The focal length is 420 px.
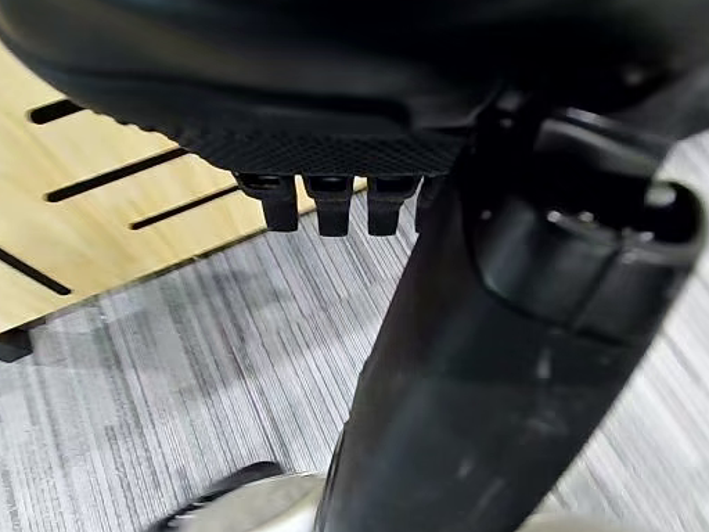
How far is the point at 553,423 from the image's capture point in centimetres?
6.1

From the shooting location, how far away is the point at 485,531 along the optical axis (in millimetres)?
76

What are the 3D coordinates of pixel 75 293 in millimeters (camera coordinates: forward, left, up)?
(566, 372, -37)

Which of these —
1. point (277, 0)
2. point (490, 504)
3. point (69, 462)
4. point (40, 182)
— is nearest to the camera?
point (277, 0)

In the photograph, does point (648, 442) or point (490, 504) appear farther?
point (648, 442)

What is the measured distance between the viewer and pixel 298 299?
0.68 m

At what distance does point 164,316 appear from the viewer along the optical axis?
26.02 inches

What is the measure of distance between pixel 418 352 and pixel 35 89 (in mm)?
382

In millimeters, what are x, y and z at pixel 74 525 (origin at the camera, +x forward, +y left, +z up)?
(544, 370, -343)

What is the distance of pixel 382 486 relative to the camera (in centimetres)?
8.0

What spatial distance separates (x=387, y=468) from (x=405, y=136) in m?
0.06

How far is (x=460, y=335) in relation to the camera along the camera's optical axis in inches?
2.32

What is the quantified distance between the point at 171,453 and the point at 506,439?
2.082 feet

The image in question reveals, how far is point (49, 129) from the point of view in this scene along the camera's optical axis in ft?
1.15

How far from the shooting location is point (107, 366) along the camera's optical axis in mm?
628

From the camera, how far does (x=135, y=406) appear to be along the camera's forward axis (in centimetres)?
60.7

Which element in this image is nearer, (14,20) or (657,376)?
(14,20)

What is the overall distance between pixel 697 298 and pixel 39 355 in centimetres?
104.0

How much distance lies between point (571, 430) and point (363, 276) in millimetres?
632

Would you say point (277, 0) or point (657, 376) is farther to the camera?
point (657, 376)

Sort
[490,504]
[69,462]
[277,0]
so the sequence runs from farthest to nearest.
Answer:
[69,462]
[490,504]
[277,0]

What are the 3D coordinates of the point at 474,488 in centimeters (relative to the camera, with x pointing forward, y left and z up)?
(7.1, -2.1, -3.8)

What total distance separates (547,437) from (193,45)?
7.0cm
